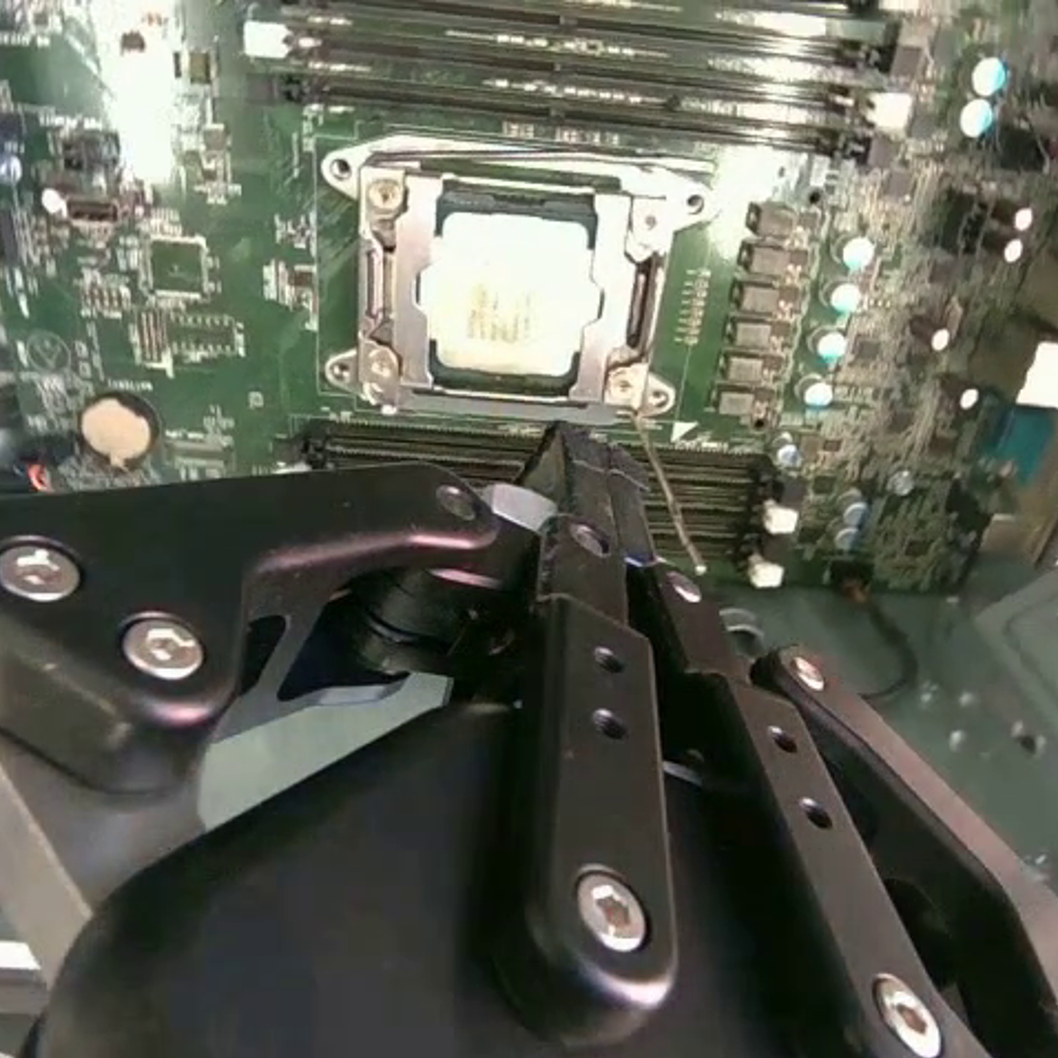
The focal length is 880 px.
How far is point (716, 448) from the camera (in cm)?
27.1
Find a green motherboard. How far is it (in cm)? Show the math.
Location: (326, 233)
Opposite edges: (1, 294), (1021, 294)
Apparent span = 1021 - 1 = 1020 px
Real span ~ 28.8 cm
Distance from the camera = focal length * real span / apparent span = 880 * 28.8 / 1020 = 24.8 cm
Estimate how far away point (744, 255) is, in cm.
23.9
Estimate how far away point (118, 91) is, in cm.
21.9
